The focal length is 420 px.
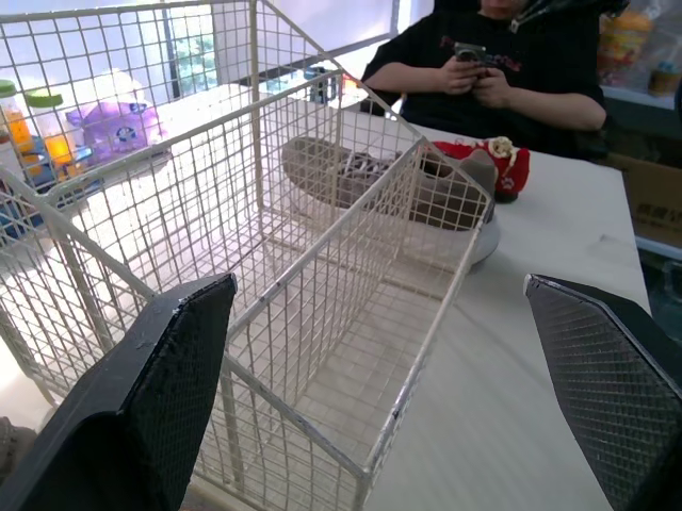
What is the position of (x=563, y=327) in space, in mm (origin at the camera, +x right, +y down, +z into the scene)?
(46, 15, 86)

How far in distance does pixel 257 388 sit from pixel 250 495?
108 millimetres

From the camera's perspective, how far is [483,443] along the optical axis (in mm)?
278

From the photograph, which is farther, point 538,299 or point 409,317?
point 409,317

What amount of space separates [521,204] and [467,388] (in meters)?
0.34

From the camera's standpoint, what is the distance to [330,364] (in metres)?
0.33

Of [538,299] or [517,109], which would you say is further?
[517,109]

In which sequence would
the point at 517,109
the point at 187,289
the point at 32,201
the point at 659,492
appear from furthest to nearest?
the point at 517,109 > the point at 32,201 > the point at 187,289 > the point at 659,492

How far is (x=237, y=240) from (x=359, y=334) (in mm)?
167

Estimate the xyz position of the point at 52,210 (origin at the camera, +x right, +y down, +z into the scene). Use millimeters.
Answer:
(-102, -15, 147)

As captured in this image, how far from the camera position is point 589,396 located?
0.08 metres

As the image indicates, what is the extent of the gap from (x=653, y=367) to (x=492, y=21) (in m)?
1.27

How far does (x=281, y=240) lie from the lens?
17.20 inches

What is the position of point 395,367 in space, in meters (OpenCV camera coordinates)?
(0.043, 0.089, 0.327)

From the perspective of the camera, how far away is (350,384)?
12.18 inches

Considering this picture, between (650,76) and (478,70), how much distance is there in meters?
0.69

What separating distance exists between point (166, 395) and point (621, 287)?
488 millimetres

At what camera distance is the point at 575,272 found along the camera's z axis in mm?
448

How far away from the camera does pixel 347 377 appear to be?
0.32 meters

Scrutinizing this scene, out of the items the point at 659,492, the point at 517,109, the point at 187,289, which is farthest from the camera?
the point at 517,109

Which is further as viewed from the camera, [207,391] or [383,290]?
[383,290]

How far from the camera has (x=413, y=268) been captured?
1.366ft

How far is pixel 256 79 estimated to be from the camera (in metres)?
0.38
